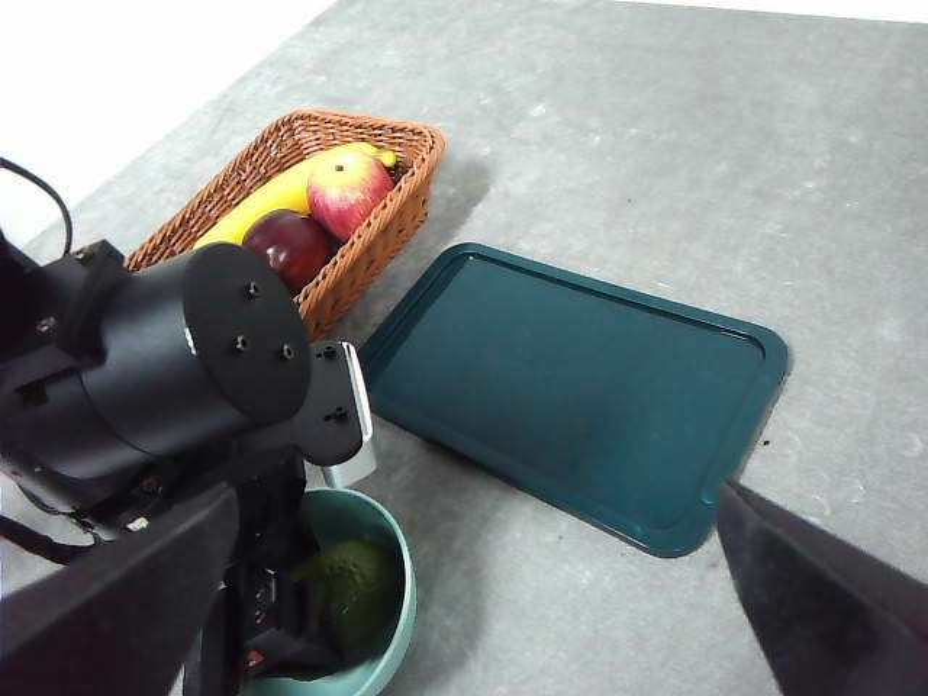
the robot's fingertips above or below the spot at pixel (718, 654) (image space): above
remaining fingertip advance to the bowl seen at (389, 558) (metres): 0.174
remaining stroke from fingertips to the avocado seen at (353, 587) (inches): 6.0
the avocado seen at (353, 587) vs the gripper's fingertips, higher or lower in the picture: lower
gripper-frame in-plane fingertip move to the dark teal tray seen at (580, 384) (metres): 0.068 right, then 0.104 down
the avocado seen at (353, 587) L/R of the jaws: left
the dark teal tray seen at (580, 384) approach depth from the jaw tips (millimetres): 279
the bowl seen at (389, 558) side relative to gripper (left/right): left
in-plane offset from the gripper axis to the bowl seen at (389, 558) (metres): 0.045 left, then 0.155 down
